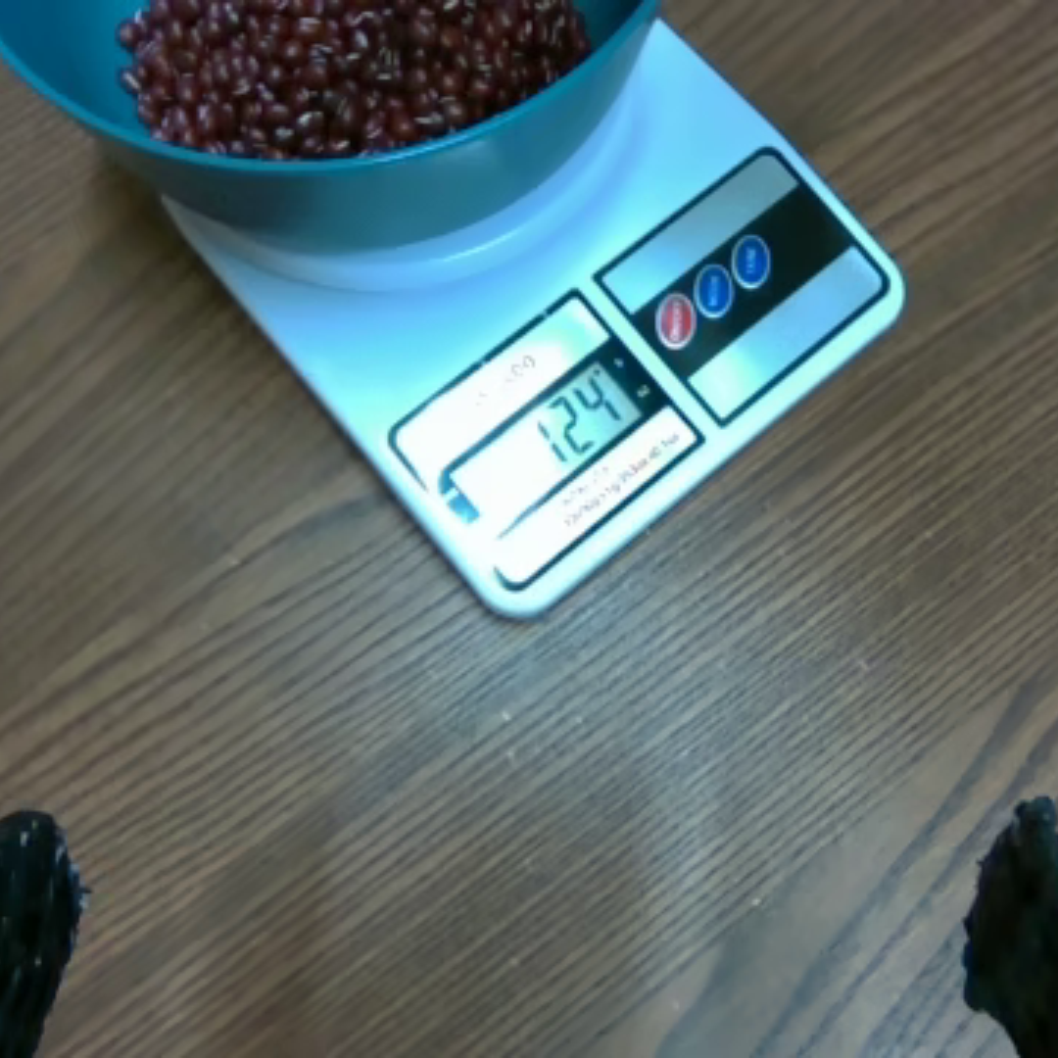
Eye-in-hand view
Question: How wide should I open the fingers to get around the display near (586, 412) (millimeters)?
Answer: 20

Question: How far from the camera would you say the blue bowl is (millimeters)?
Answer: 200

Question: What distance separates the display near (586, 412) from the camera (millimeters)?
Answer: 260

